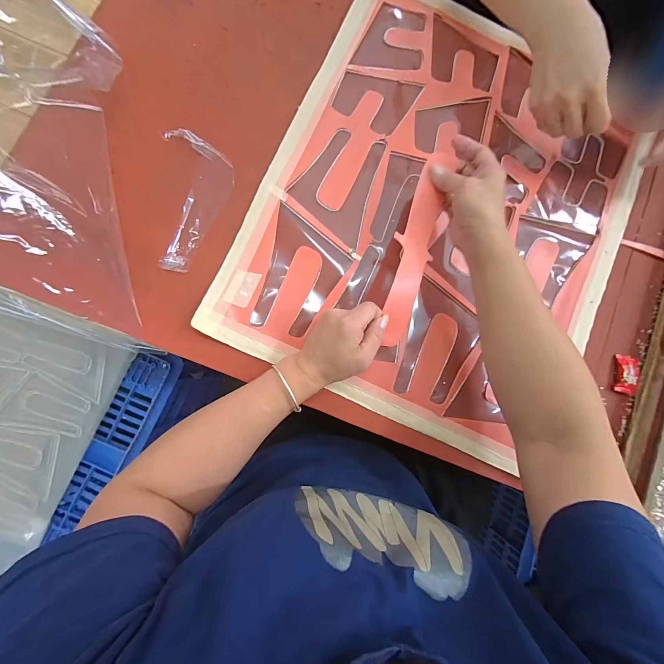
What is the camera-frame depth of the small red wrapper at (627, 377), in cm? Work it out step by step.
Edges: (627, 355), (625, 395)
Physical size across the line of sight ≈ 5.3 cm
Apparent size = √((627 - 625)² + (395 - 355)²) = 40 px
Focal length ≈ 310 px
Depth = focal length · physical size / apparent size = 310 · 5.3 / 40 = 41.1 cm
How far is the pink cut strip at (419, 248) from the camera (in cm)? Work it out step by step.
Edges: (439, 152), (384, 346)
Physical size across the line of sight ≈ 23.6 cm
Apparent size = √((439 - 384)² + (346 - 152)²) = 202 px
Depth = focal length · physical size / apparent size = 310 · 23.6 / 202 = 36.2 cm
